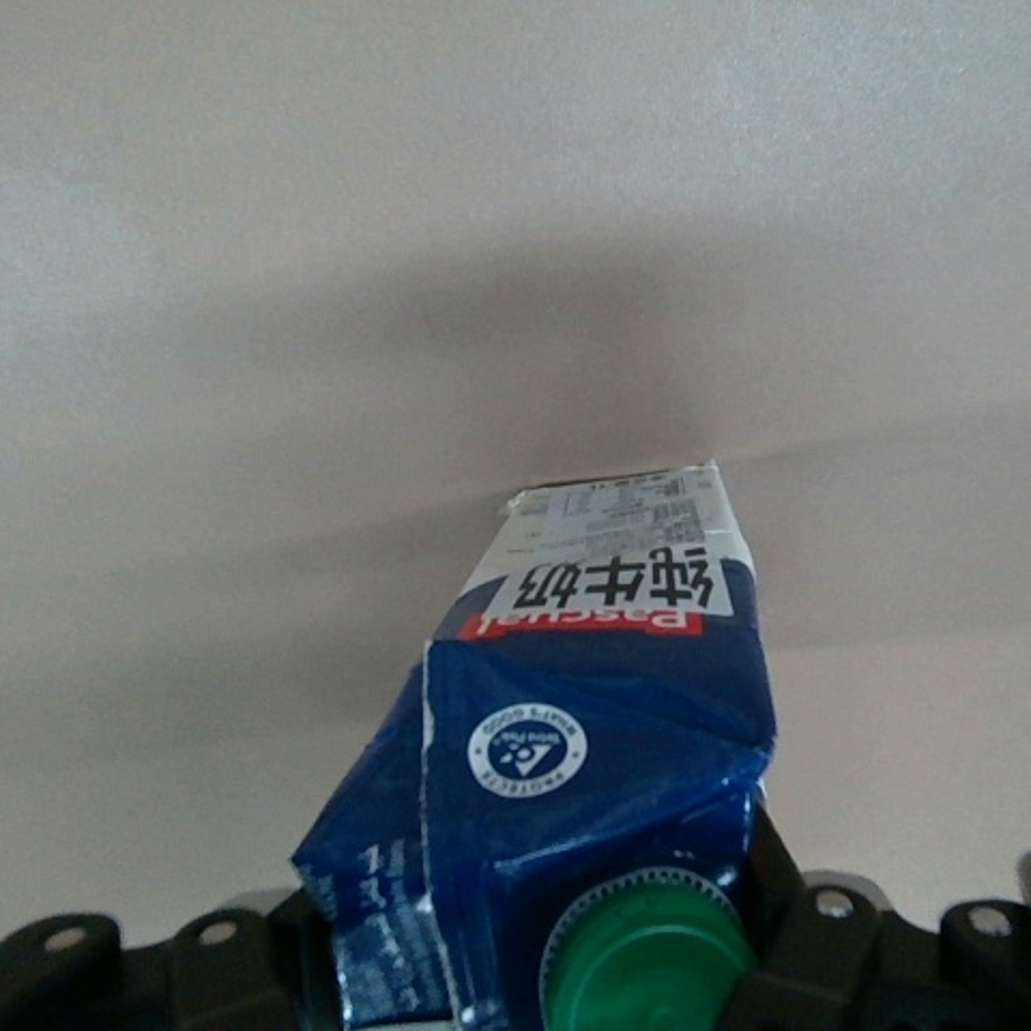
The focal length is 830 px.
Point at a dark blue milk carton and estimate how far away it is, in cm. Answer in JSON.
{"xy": [568, 761], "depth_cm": 12.2}
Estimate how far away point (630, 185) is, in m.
0.260
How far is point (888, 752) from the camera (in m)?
0.335
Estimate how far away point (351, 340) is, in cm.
28.3
